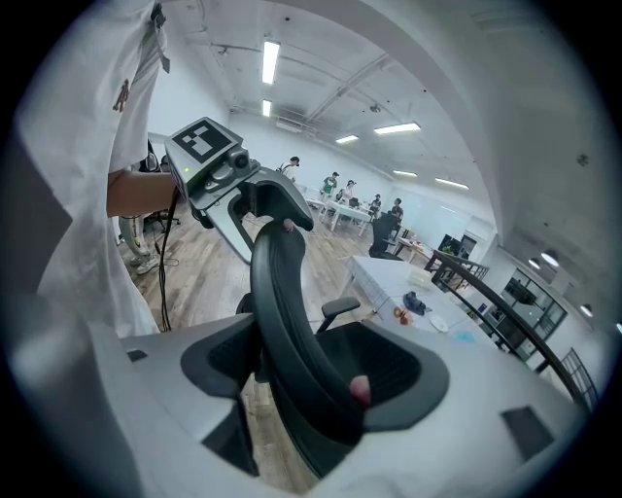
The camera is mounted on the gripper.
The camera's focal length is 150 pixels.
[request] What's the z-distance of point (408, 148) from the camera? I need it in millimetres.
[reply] About 4025 mm.
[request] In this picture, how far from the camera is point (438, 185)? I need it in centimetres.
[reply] Close to 429.4 cm.
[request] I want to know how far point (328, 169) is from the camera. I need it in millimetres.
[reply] Its depth is about 5181 mm.
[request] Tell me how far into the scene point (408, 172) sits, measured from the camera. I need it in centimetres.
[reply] 486.8 cm from the camera.
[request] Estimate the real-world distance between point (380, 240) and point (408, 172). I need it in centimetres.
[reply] The distance is about 473.9 cm.
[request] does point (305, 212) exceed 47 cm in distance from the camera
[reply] no
